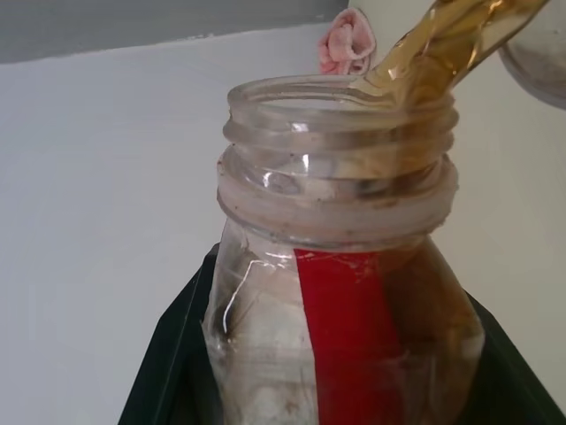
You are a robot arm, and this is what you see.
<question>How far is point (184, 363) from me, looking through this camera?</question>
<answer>62 mm</answer>
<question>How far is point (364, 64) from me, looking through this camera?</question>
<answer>594 mm</answer>
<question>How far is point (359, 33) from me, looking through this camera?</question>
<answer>583 mm</answer>
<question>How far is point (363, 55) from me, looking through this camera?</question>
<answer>570 mm</answer>
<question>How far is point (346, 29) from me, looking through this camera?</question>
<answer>602 mm</answer>
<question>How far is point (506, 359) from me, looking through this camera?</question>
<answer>67 mm</answer>
